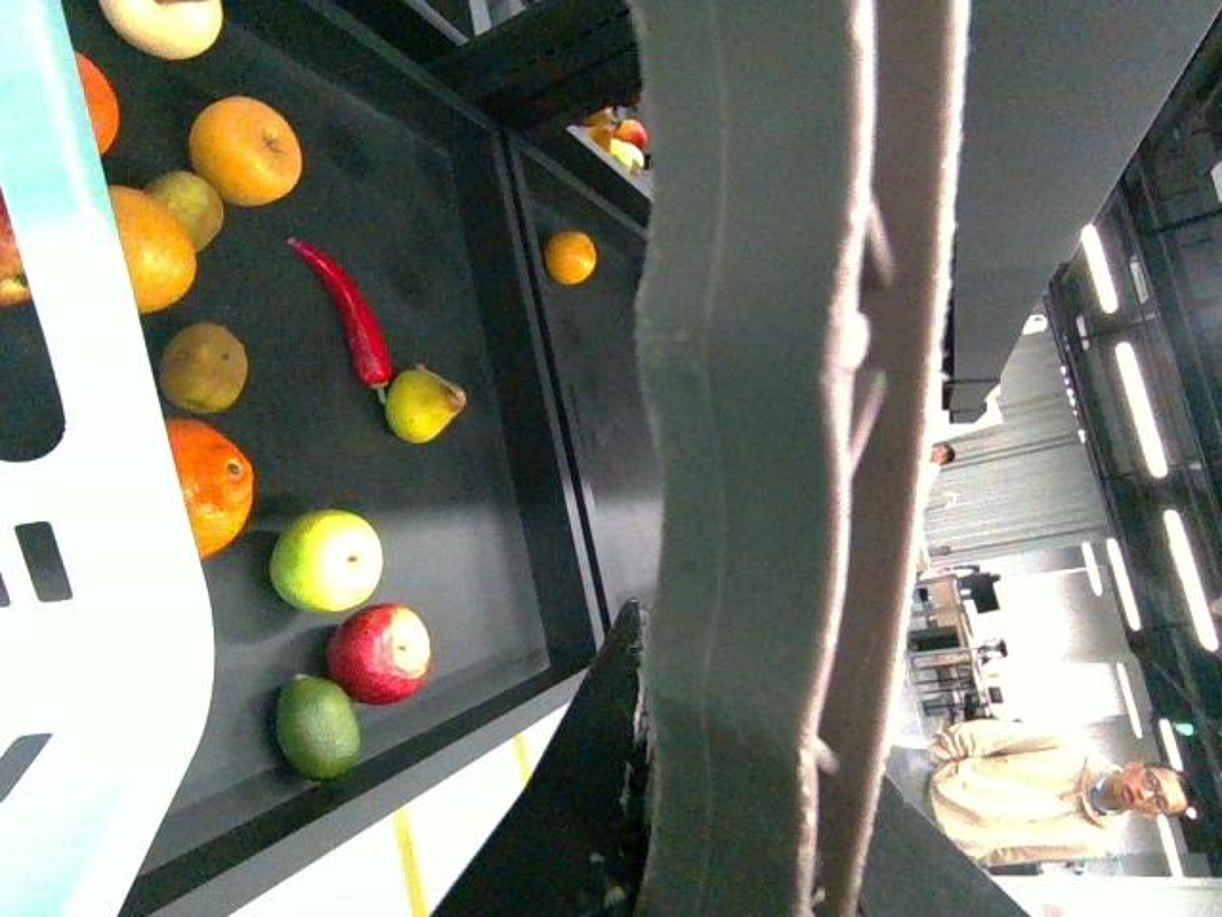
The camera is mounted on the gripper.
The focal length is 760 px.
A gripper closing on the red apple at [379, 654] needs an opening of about 7.9 centimetres.
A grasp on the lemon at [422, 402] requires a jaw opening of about 6.3 centimetres.
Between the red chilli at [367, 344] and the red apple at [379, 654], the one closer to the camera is the red apple.
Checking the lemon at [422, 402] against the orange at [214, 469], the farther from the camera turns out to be the lemon.
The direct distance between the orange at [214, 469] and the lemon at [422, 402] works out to 26.3 centimetres.
